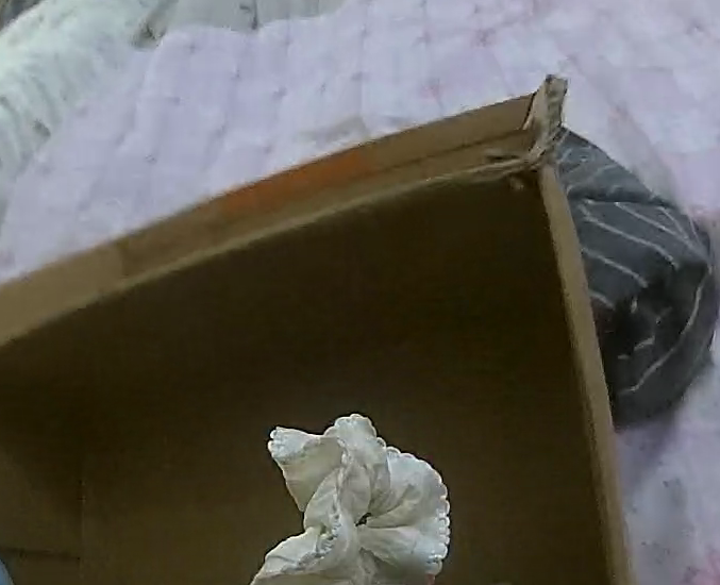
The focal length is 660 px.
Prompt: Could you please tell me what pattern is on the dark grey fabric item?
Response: Thin, light stripes

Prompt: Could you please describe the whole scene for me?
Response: An open cardboard box sits on a pale pinkish-purple quilted fabric, with a bunched cream cloth with a scalloped edge in view at the box. A dark grey striped fabric item lies just outside the box on the right, and some whitish fabric is visible at the top left.

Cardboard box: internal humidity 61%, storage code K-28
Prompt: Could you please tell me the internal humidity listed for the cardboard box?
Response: The internal humidity listed for the cardboard box is 61%.

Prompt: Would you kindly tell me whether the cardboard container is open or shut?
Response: The cardboard container is open at the top.

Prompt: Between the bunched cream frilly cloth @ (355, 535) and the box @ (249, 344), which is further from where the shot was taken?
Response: The box.

